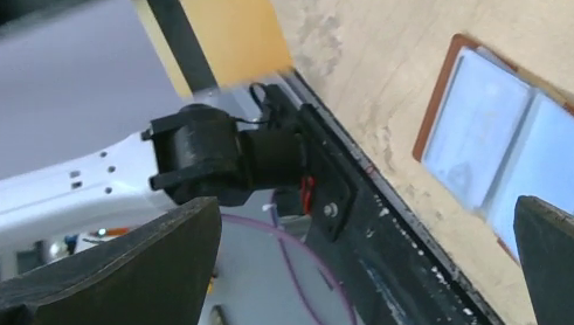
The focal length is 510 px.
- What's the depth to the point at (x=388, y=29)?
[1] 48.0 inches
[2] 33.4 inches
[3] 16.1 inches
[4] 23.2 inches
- 3
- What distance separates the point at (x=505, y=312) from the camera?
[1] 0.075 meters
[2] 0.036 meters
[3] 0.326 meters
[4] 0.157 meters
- 3
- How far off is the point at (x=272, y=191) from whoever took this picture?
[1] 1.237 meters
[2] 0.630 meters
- 2
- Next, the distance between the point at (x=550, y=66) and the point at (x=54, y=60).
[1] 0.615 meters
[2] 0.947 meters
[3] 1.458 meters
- 1
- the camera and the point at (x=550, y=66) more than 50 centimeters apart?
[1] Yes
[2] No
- 2
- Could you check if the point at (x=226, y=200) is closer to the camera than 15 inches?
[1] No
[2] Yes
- 1
